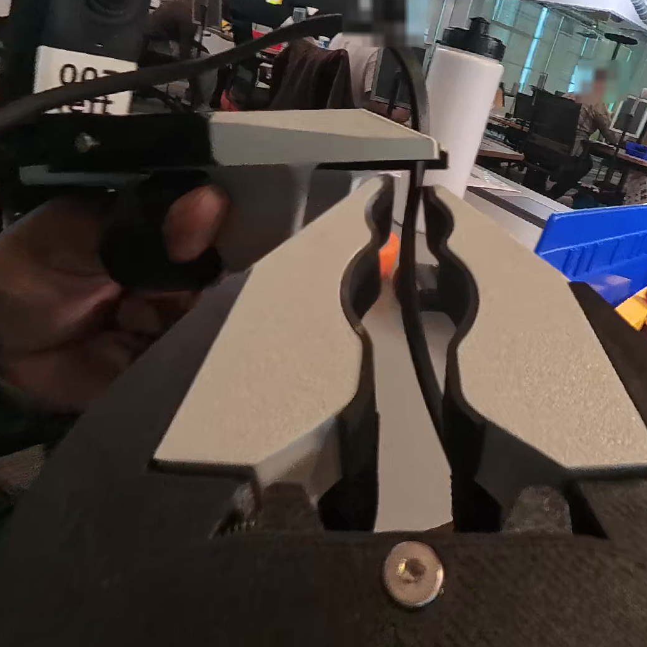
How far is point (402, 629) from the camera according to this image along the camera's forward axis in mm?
53

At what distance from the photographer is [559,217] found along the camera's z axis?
28.5cm

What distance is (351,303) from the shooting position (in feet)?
0.310

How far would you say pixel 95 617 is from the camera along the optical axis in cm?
5.8

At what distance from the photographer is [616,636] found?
49 mm

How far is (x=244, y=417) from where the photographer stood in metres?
0.076

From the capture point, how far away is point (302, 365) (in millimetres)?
82

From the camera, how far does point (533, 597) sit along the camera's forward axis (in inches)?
2.05
